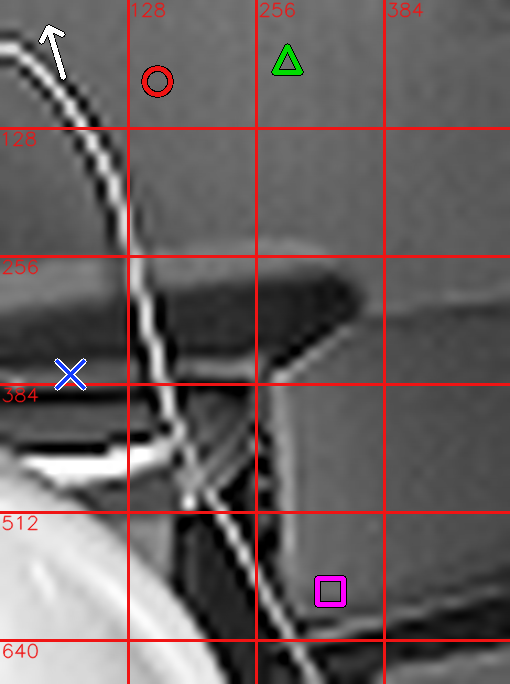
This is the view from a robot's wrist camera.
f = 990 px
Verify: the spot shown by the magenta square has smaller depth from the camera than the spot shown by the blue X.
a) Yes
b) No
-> b)
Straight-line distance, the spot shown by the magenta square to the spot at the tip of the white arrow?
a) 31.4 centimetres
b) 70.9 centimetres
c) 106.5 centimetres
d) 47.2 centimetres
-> a)
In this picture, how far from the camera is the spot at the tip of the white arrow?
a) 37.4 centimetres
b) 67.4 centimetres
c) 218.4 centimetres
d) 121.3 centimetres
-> a)
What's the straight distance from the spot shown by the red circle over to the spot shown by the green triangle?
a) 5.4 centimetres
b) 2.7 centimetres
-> a)
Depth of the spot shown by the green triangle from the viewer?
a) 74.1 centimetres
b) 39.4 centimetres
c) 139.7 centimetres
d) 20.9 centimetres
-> b)
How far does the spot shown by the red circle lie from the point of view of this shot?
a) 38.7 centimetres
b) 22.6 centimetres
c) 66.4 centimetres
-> a)
